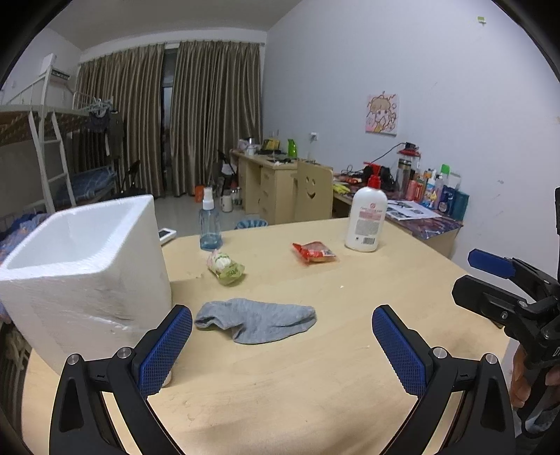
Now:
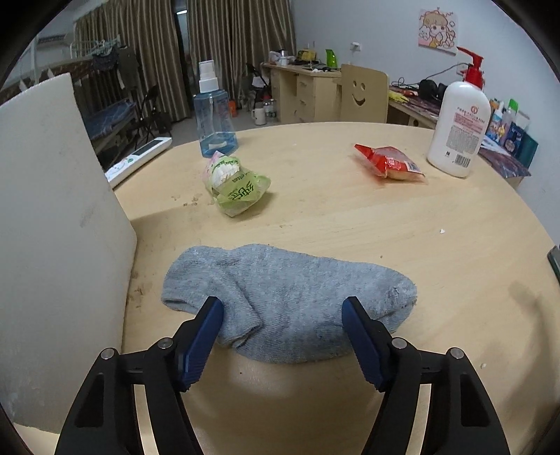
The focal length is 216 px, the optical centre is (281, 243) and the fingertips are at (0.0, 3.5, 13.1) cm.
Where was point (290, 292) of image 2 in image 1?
[256, 316]
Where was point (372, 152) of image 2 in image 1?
[301, 248]
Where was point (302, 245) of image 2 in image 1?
[260, 298]
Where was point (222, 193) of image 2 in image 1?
[222, 273]
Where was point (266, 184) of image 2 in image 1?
[242, 269]
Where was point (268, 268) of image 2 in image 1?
[245, 307]
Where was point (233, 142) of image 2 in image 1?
[220, 241]
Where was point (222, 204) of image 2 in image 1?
[220, 278]
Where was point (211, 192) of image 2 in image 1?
[214, 272]
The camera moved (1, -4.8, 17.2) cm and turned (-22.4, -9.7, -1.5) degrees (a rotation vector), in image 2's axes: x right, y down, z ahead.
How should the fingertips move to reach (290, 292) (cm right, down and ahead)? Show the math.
Same point in image 1: (256, 316)
Lens distortion: small
With the camera's turn undone = (256, 316) rotated by (22.4, 9.7, 1.5) degrees = (293, 228)
Shift in y = 228 - 292 = -64 px
Pixels from centre = 228 - 243 = -15 px
Depth = (focal length * move down - pixels from centre * move ahead) / shift = (216 * (-4.8) - (-15) * 17.2) / (-64) = (-1036.8 - (-258)) / (-64) = -778.8 / (-64) = 12.2 cm
Right of the camera = (x - centre x) * depth / focal length = (290 - 281) * 12.2 / 216 = 0.5 cm
Down from the camera = (y - centre y) * depth / focal length = (292 - 243) * 12.2 / 216 = 2.8 cm
Offset = (right, down, depth) - fingertips = (0.5, 2.8, 12.2) - (0.0, 3.5, 13.1) = (0.5, -0.7, -0.9) cm
Between the fingers? yes
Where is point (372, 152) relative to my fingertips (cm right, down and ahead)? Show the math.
Same point in image 1: (301, 248)
Lens distortion: too large to triangulate
Depth by eye ≈ 20.5 cm
Right of the camera ≈ 9.9 cm
Down from the camera ≈ -9.9 cm
Offset = (right, down, depth) - fingertips = (9.9, -9.9, 20.5) - (0.0, 3.5, 13.1) = (9.9, -13.4, 7.4) cm
Between the fingers? no
